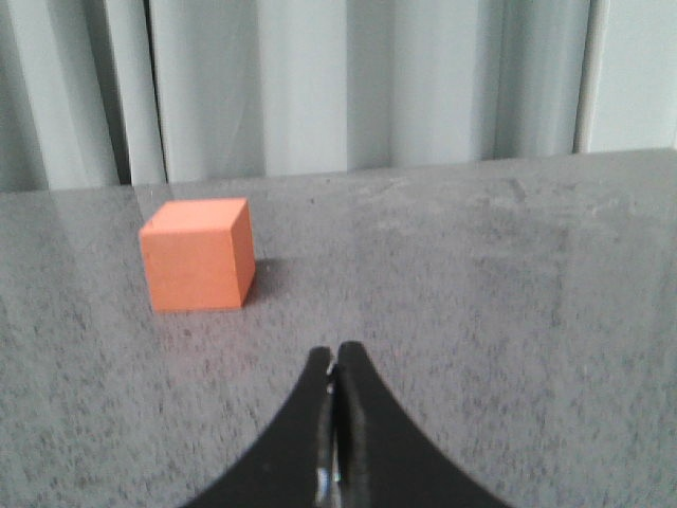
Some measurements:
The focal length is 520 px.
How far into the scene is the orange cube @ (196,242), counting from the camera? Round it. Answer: Close to 34 centimeters.
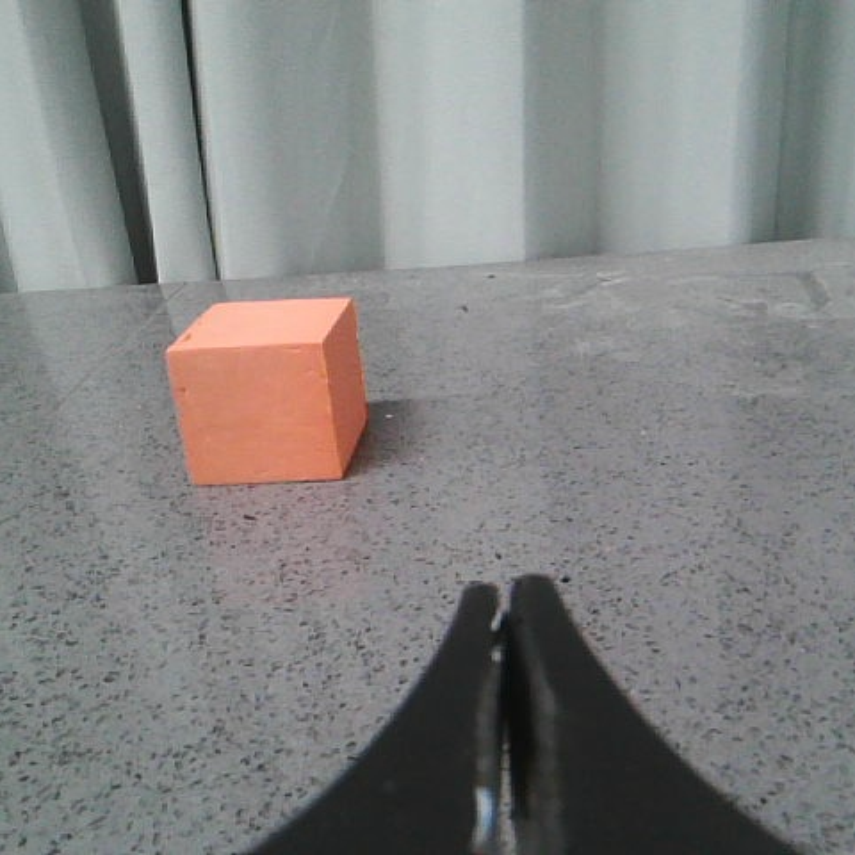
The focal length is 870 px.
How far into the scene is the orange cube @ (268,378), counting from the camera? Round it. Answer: Close to 34 centimeters.
